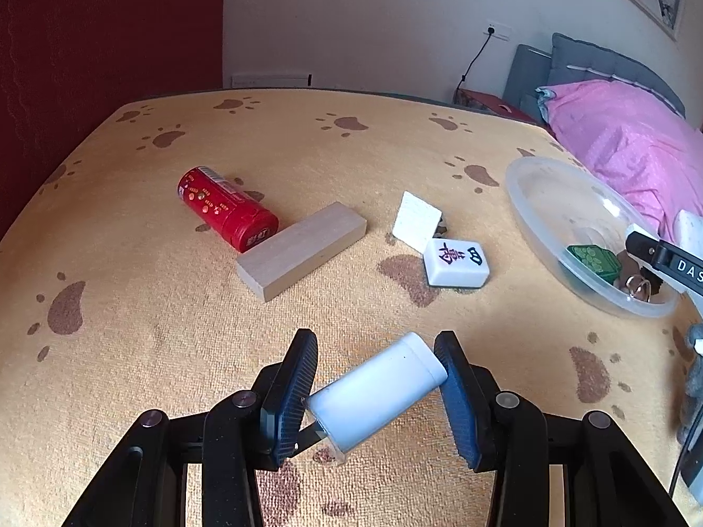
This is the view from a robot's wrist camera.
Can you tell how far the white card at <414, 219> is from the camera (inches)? Roughly 8.4in.
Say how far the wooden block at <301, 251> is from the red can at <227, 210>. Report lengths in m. Roughly 0.056m in a straight line.
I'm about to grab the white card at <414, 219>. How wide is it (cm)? It's about 3.0cm across.
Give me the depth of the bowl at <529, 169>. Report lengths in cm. That's 30.1cm.
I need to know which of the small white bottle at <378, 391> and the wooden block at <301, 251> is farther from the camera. It would be the wooden block.
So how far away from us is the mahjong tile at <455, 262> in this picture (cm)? Around 20.1cm.
